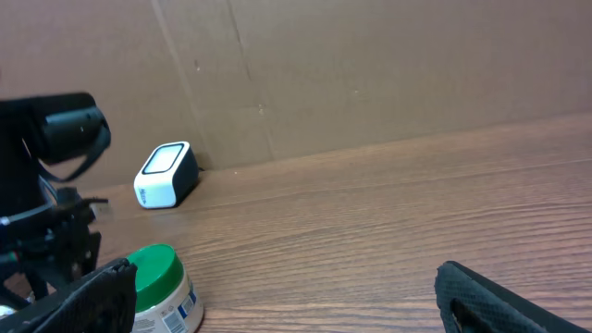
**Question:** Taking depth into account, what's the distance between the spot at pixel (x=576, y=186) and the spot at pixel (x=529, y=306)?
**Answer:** Somewhere around 16.9 in.

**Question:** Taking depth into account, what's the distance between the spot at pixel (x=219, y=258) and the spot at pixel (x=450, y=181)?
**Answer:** Somewhere around 13.7 in.

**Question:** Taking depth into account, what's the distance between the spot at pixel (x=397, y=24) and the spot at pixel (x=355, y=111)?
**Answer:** Somewhere around 6.6 in.

